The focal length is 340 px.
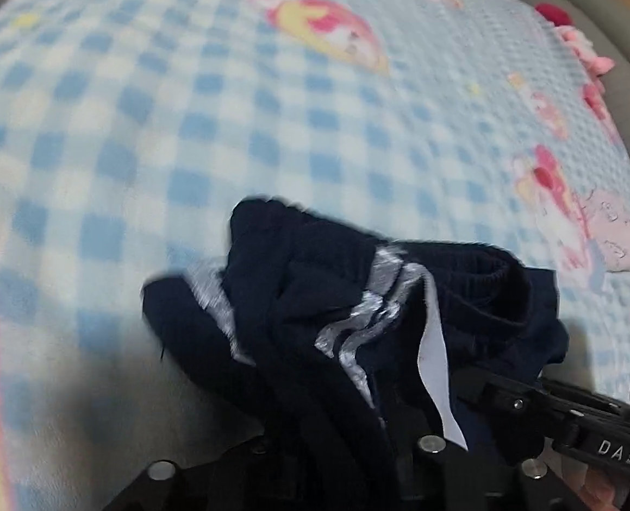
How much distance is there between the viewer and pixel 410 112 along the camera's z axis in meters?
0.21

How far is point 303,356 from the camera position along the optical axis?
0.310 feet

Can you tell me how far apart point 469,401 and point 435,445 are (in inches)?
2.45

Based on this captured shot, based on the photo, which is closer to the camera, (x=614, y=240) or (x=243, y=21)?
(x=243, y=21)

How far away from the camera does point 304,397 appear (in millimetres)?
88

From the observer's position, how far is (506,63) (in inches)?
19.41

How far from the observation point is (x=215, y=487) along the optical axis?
0.198 feet

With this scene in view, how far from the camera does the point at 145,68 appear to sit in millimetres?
119

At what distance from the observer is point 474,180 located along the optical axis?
0.21m

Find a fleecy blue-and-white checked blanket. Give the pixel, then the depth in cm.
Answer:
(145,114), 11.2 cm

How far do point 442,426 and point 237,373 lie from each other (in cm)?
7.4

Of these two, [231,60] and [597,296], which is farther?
[597,296]

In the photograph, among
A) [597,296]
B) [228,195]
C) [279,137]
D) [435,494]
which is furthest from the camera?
[597,296]

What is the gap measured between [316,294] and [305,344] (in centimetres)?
1.9

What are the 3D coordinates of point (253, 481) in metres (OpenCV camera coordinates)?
(-0.016, 0.054, 0.066)

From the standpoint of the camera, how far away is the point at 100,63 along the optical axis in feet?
0.34

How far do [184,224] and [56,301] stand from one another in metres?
0.05

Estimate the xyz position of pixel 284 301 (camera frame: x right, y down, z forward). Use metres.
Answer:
(-0.010, 0.015, 0.105)
